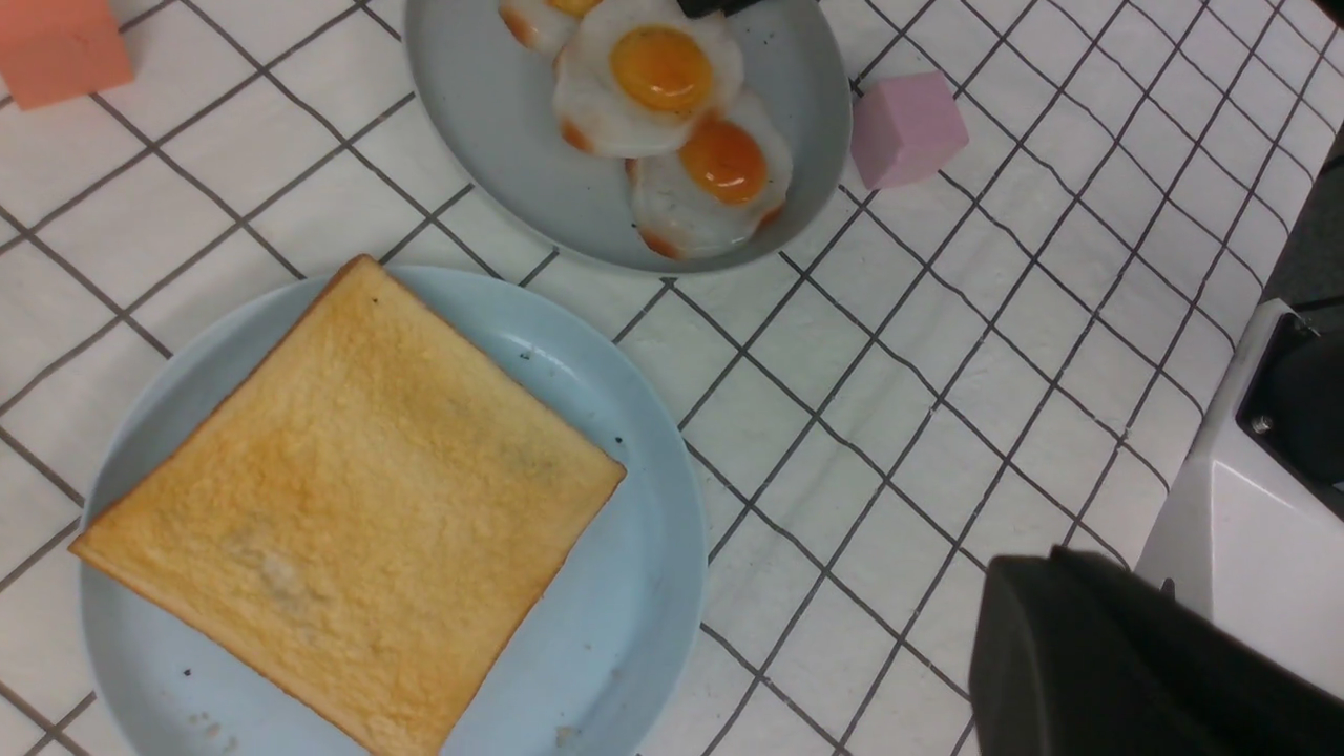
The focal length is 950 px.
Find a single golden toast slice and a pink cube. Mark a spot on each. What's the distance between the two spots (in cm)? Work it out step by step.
Single golden toast slice: at (348, 503), depth ≈ 27.8 cm
Pink cube: at (908, 125), depth ≈ 40.9 cm
Difference across the image ≈ 24.5 cm
Depth difference = 40.9 - 27.8 = 13.1 cm
Distance = √(difference across the image² + depth difference²) = √(24.5² + 13.1²) = 27.8 cm
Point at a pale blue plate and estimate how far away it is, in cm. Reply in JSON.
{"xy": [642, 503], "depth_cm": 34.3}
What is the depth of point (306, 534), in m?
0.273
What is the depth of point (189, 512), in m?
0.262
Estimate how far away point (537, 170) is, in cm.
37.6
